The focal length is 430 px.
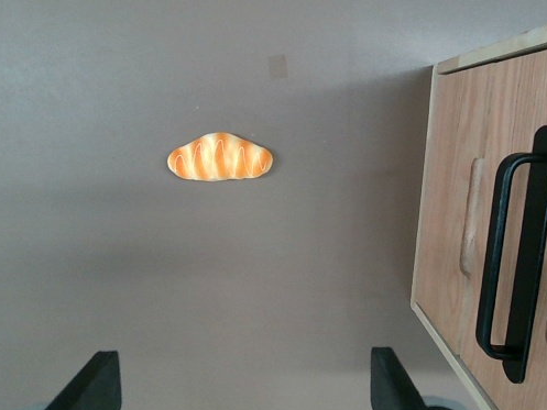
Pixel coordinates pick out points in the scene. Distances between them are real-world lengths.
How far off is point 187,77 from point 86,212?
0.777 feet

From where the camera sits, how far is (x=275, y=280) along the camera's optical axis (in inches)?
24.14

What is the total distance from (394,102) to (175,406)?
0.551m

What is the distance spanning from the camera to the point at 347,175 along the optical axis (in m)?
0.581

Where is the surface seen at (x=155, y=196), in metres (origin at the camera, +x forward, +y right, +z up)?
(0.592, -0.163, 0.012)

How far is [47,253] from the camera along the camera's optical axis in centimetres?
61.2

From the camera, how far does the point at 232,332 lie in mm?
631

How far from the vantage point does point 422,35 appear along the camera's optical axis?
0.545 metres

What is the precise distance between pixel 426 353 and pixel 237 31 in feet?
1.731

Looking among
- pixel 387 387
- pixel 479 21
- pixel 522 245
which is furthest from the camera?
pixel 479 21

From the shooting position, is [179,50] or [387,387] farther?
[179,50]

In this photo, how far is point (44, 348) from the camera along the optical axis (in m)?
0.642

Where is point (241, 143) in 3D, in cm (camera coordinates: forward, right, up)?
(55.1, -4.1, 8.0)

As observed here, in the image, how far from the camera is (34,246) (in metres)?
0.610

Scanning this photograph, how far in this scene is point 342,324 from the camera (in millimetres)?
624

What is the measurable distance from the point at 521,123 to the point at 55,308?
0.635 m

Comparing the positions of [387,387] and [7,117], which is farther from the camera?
[7,117]
